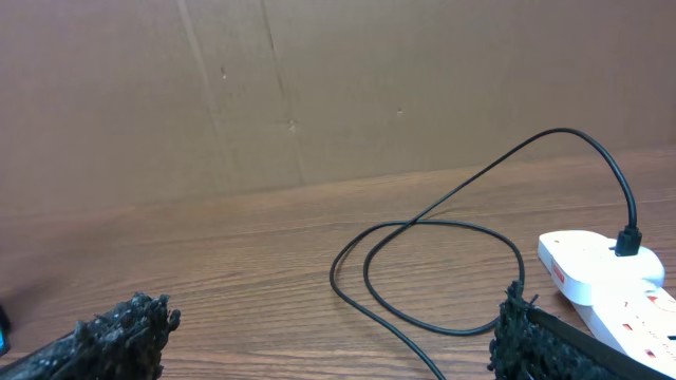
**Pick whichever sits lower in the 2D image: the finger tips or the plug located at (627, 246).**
The finger tips

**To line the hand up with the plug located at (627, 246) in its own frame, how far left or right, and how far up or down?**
230 millimeters right, 81 millimeters down

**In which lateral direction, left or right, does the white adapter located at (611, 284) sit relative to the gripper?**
Right

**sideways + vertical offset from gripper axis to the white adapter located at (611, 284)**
214 millimeters right, 106 millimeters down

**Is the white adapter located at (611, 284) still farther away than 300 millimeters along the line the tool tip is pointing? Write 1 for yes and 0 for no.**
0

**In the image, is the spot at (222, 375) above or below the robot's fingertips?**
Below

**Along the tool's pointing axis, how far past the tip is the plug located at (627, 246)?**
154 millimeters

